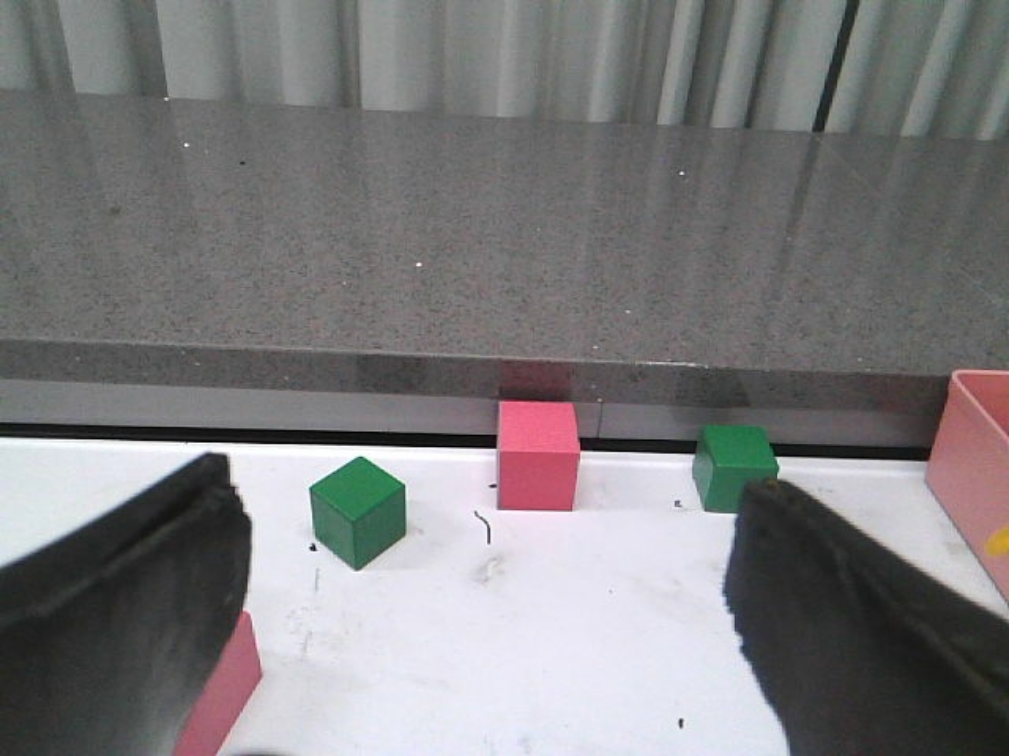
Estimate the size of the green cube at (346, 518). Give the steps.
Real size ≈ 6.9 cm
Opposite edges: (320, 539), (396, 481)
Apparent size = √((396 - 320)² + (539 - 481)²) = 96 px
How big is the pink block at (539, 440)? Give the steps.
Real size ≈ 8.2 cm
Opposite edges: (539, 402), (539, 509)
Apparent size = 509 - 402 = 107 px
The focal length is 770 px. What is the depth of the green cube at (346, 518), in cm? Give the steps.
Distance from the camera = focal length · real size / apparent size = 770 · 6.9 / 96 = 55.3 cm
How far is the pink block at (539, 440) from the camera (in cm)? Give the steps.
Distance from the camera = focal length · real size / apparent size = 770 · 8.2 / 107 = 59.0 cm
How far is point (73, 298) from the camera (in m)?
0.641
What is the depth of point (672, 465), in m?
0.646
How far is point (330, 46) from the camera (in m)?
1.105
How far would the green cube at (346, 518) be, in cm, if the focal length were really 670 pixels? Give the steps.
Distance from the camera = focal length · real size / apparent size = 670 · 6.9 / 96 = 48.2 cm
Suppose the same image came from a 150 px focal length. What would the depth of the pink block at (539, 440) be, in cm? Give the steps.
Distance from the camera = focal length · real size / apparent size = 150 · 8.2 / 107 = 11.5 cm
